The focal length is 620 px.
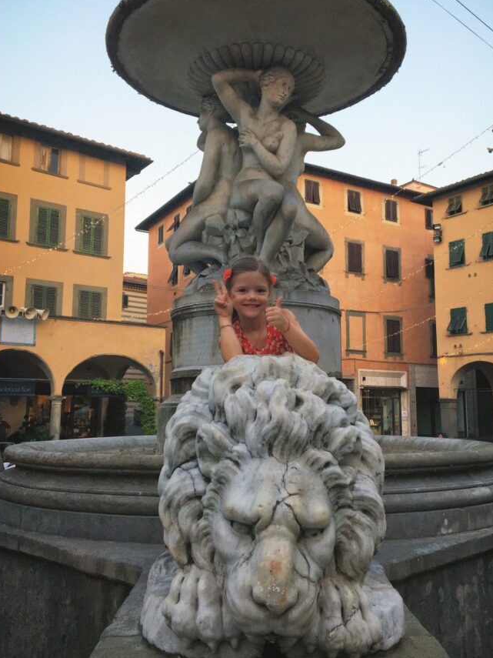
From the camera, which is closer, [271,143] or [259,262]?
[259,262]

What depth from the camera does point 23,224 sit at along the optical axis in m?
24.9

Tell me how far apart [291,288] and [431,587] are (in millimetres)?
3151

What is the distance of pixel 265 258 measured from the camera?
5497mm

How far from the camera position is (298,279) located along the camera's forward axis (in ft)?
18.0

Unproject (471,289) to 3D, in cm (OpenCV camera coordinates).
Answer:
(1024, -179, 2797)

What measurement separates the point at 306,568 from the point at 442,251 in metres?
30.0

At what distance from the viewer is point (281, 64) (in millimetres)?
5660

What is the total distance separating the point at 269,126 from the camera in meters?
5.73

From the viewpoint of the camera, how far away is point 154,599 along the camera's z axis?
1.71 meters

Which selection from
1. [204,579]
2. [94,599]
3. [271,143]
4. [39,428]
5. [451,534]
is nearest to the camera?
[204,579]

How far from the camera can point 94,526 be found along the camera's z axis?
9.54 ft

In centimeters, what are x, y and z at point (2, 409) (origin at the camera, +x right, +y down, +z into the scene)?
(-960, 318, 2479)

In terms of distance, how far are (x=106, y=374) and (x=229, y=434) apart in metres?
26.5

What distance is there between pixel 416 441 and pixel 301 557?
3.96 meters

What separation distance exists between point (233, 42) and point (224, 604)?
5.04m

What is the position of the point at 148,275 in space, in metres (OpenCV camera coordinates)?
(-5.72, -3.16, 36.49)

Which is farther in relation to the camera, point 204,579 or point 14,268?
point 14,268

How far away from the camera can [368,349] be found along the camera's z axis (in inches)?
1166

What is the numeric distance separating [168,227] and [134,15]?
91.9 feet

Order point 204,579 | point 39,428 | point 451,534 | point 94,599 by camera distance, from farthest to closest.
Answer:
1. point 39,428
2. point 451,534
3. point 94,599
4. point 204,579

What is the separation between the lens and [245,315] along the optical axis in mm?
2663

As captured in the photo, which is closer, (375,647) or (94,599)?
(375,647)
